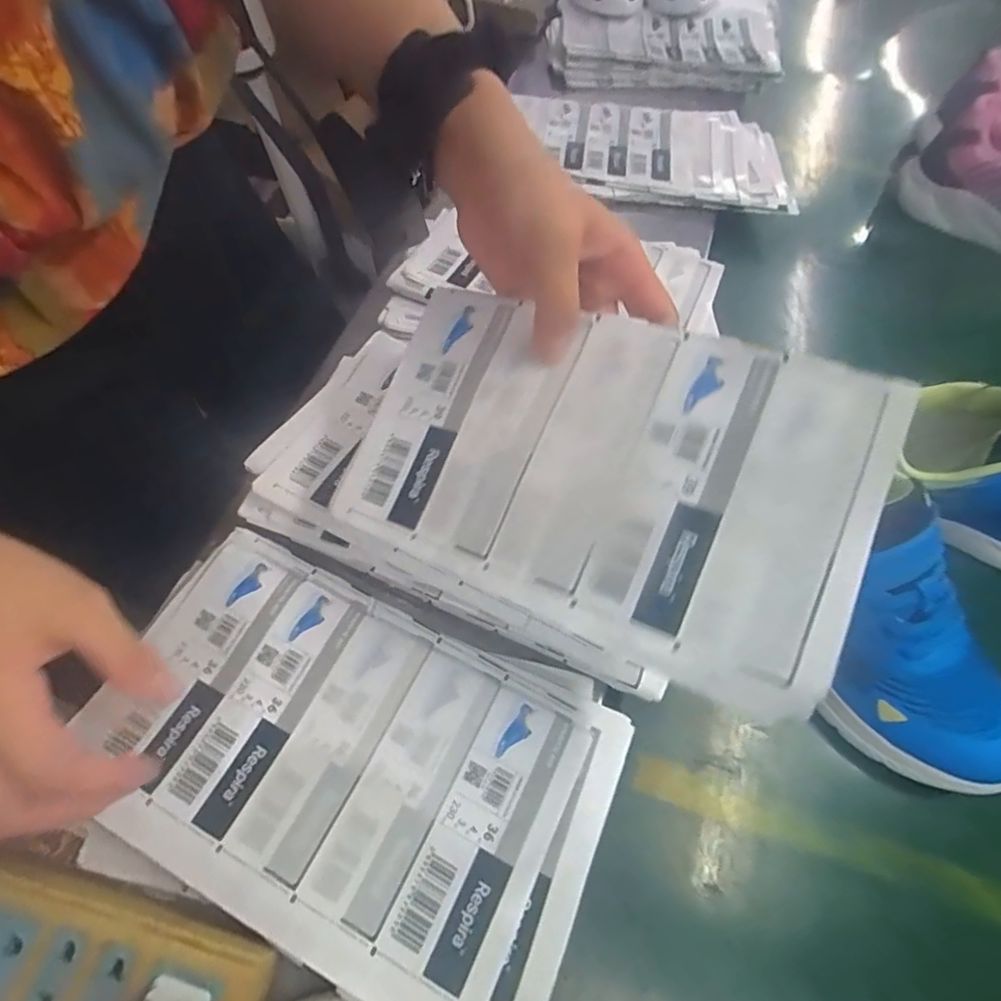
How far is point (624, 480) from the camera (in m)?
0.257
